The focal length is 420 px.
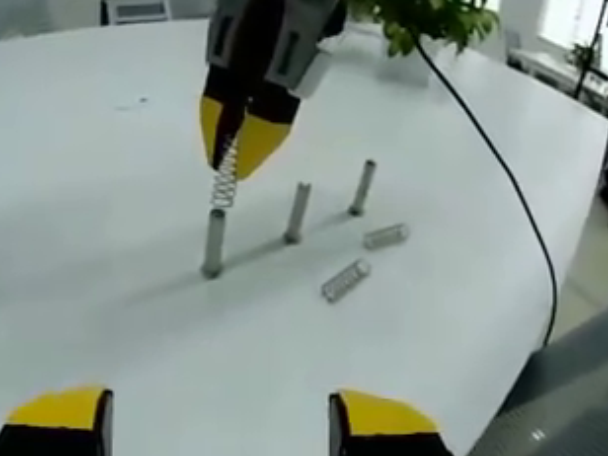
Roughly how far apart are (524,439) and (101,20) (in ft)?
10.575

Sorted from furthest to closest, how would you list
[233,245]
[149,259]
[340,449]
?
[233,245]
[149,259]
[340,449]

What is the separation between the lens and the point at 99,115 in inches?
20.16

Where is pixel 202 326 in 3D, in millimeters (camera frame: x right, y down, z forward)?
(-69, 69, 279)

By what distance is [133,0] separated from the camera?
8.312 feet

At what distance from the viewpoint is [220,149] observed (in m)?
0.270

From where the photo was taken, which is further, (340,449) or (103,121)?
(103,121)

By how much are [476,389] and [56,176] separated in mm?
439

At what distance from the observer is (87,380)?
221mm

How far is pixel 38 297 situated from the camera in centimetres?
25.8

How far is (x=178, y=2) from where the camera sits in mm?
2367

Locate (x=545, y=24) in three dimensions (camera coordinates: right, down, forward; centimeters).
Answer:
(326.4, -249.1, 428.2)

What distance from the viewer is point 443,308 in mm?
346

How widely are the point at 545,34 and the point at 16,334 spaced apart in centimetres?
589.1

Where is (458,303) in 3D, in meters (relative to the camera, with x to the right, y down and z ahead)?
(0.141, 0.067, 0.355)

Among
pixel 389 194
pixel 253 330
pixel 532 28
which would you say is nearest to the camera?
pixel 253 330

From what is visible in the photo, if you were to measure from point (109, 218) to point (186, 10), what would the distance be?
2538mm

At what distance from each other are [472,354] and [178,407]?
227 millimetres

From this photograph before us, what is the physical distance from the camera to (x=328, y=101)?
2.325ft

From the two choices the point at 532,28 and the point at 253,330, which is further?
the point at 532,28

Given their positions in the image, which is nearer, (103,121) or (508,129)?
(103,121)

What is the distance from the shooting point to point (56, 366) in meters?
0.221

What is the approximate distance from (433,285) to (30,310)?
33.3 centimetres
